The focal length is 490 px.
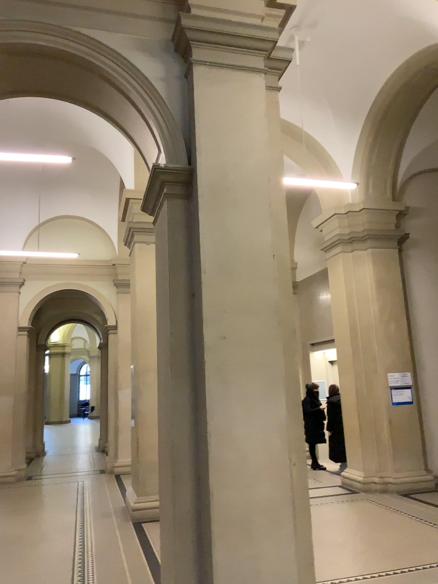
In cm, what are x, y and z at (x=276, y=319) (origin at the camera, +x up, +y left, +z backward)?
(-22, -38, -317)

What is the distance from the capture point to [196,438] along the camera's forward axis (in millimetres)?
3078

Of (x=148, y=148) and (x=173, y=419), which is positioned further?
(x=148, y=148)

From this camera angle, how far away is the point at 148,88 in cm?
347

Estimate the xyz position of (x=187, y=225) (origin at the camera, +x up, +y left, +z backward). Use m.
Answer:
(0.40, 0.21, -3.25)

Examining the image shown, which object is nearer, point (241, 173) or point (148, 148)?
point (241, 173)

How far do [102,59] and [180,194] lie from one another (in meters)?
1.12

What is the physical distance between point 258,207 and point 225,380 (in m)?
1.18

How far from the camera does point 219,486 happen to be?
2.87 m

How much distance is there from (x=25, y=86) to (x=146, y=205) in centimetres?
137

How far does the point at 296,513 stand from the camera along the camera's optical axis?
306 cm

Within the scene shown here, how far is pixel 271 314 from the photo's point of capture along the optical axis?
317 cm

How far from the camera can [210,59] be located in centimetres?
342

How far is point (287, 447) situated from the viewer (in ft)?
10.1

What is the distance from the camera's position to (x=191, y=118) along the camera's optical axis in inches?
133

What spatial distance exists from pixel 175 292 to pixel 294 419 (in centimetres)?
115

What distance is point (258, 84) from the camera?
3.58m

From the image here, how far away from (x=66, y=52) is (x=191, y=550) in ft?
11.1

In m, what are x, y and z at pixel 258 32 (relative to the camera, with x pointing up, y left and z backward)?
(1.83, -0.29, -3.50)

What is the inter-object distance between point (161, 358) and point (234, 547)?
1.20m
